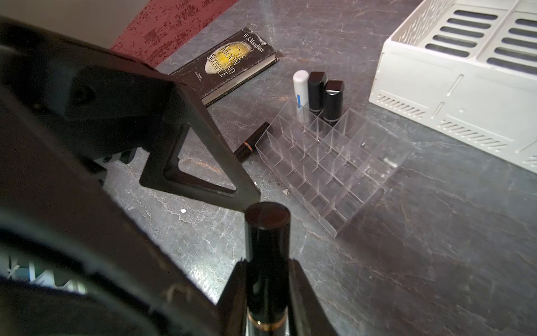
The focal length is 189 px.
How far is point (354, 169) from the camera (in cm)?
25.0
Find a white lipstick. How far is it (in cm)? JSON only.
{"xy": [300, 87], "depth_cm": 22.4}
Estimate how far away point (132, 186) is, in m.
0.335
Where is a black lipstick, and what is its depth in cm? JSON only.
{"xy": [268, 233], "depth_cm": 7.3}
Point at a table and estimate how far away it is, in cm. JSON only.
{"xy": [406, 247], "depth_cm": 19.9}
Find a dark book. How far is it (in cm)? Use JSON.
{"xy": [230, 63], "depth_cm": 39.9}
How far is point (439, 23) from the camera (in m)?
0.324
